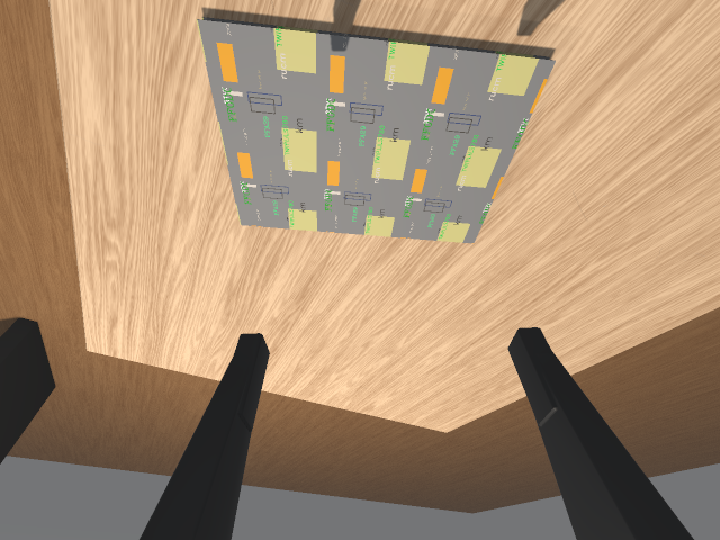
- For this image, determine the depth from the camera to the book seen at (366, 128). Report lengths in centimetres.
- Depth: 21.8 cm.
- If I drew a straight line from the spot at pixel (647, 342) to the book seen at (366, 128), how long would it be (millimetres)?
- It's about 1986 mm.
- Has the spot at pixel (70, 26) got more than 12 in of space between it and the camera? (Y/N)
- N
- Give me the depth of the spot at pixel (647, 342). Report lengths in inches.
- Approximately 61.1 in.
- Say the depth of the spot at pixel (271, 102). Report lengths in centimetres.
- Looks like 20.7 cm.
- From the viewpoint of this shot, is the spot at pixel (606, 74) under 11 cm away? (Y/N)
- N
